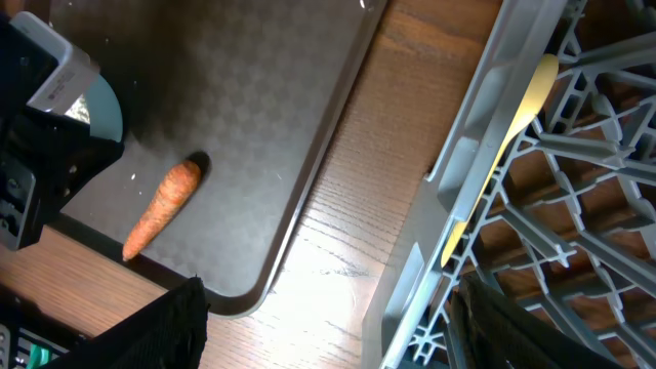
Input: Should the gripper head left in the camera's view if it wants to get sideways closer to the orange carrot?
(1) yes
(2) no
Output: (1) yes
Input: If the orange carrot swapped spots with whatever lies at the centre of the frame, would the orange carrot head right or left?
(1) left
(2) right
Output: (2) right
